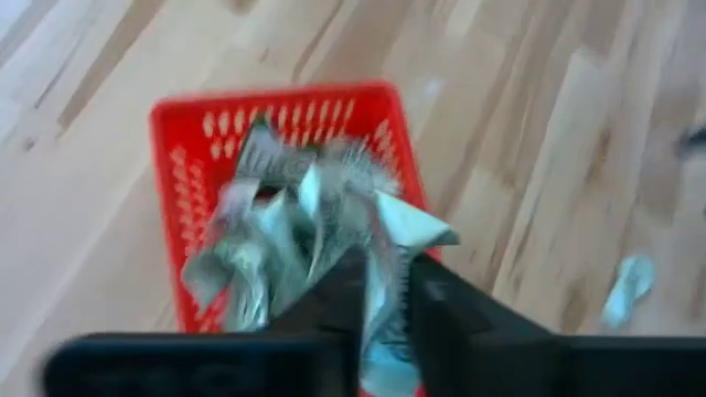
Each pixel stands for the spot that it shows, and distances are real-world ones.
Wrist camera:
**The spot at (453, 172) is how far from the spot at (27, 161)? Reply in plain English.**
roughly 0.25 meters

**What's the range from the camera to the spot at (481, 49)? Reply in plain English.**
Estimated at 0.27 meters.

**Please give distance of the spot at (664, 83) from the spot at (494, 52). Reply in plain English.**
Straight line: 0.17 meters.

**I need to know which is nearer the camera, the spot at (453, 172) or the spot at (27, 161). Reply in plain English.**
The spot at (27, 161) is the nearer one.

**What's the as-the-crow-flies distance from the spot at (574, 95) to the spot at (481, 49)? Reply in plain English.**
It's about 0.09 meters.

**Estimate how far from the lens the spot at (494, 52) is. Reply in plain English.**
0.27 meters from the camera.

